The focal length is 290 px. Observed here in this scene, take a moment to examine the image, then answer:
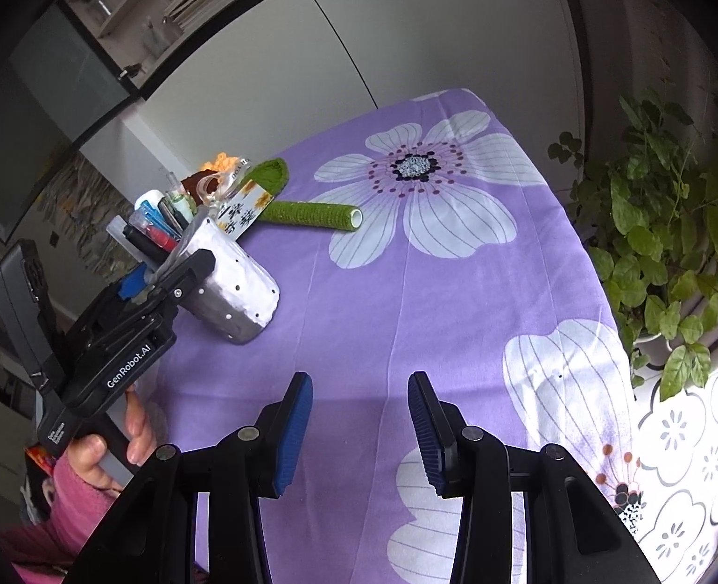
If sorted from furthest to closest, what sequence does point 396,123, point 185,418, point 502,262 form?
point 396,123 > point 185,418 > point 502,262

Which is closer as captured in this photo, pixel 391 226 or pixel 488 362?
pixel 488 362

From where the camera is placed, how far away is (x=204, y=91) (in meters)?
0.494

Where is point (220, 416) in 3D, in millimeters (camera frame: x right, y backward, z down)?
(-115, -202, 101)

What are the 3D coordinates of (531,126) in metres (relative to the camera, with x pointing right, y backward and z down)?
(0.437, -0.548, -0.427)

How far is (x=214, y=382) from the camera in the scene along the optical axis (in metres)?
0.225

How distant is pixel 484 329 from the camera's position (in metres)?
0.152

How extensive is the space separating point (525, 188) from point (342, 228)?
15.9cm

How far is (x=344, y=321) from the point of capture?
0.200 meters

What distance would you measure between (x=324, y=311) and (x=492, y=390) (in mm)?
131

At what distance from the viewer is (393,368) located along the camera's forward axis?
0.164m

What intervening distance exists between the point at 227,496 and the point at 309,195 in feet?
1.032

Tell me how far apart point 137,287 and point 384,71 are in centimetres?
60.9

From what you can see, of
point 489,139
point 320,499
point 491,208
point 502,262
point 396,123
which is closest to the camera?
point 320,499

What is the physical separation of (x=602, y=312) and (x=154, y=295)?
0.257 m

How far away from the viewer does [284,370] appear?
19.9 cm

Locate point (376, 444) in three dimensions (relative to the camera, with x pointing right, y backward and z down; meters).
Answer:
(0.010, -0.143, 0.084)

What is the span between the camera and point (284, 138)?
632mm

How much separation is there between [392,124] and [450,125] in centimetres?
9.0

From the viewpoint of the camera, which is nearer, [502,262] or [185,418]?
[502,262]

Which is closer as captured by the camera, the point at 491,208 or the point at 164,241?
the point at 164,241

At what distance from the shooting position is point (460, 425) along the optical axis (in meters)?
0.080

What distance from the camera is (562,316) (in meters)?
0.133
